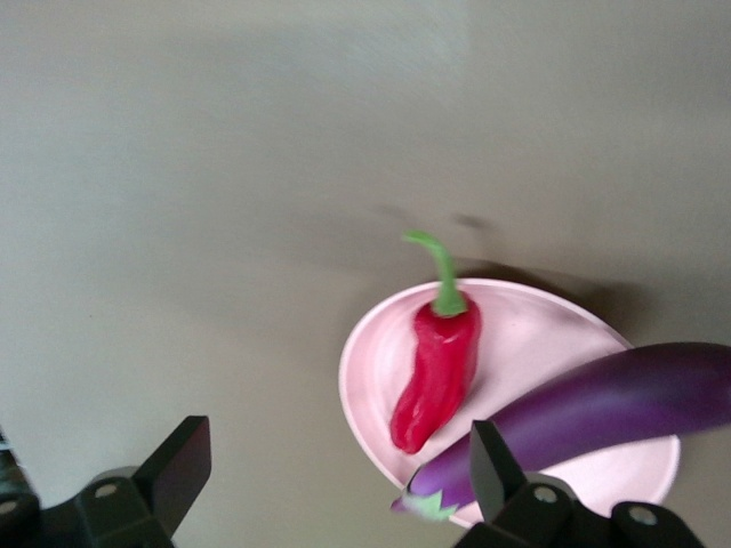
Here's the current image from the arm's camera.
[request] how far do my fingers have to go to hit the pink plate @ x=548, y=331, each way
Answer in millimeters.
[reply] right: 111, up: 25, forward: 86
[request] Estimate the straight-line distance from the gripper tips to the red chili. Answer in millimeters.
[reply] 95
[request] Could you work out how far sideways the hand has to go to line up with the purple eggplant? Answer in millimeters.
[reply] right: 113
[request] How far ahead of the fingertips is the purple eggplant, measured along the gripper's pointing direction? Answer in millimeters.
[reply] 35
